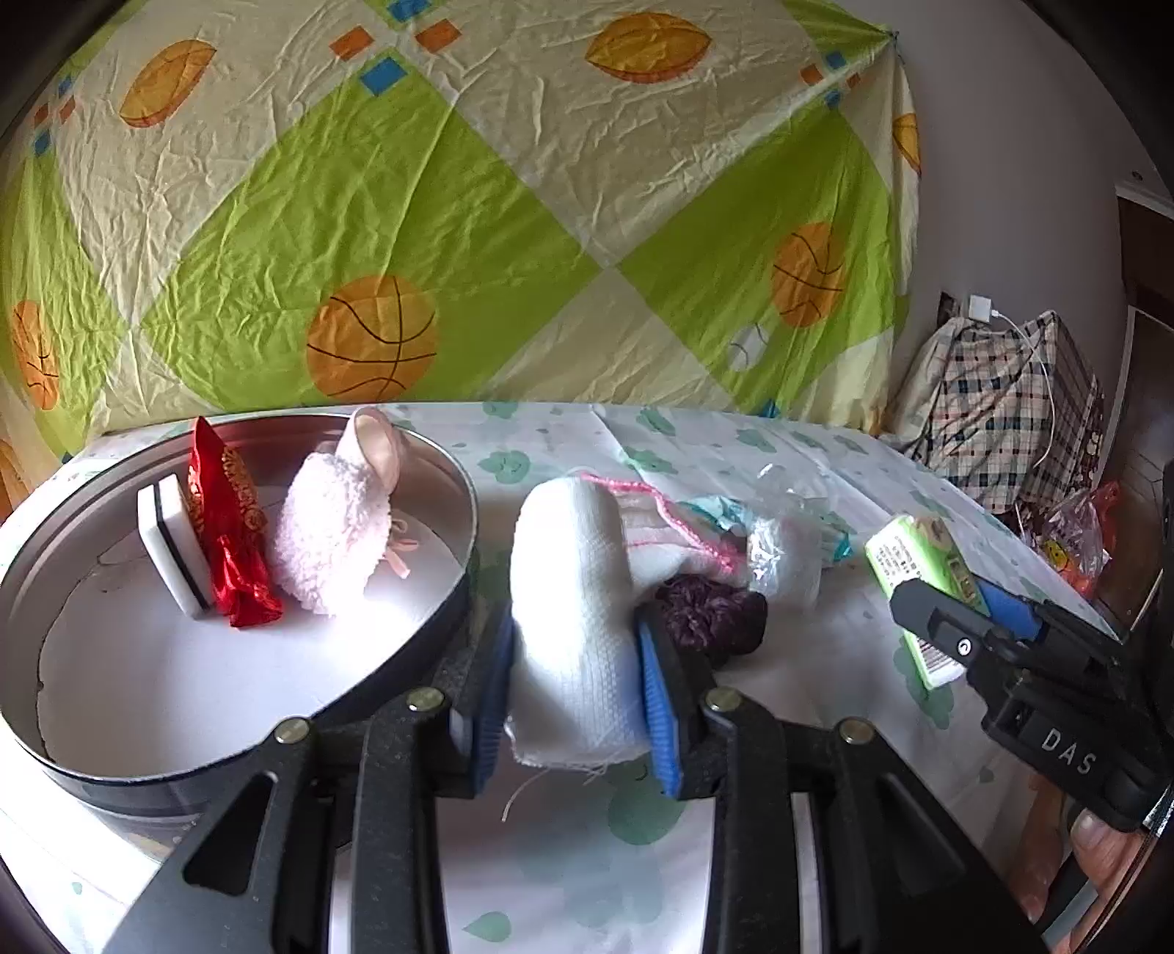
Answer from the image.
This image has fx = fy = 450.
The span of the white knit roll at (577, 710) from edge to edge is 29 mm.
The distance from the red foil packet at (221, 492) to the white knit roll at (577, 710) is 203 mm.
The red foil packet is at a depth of 176 mm.
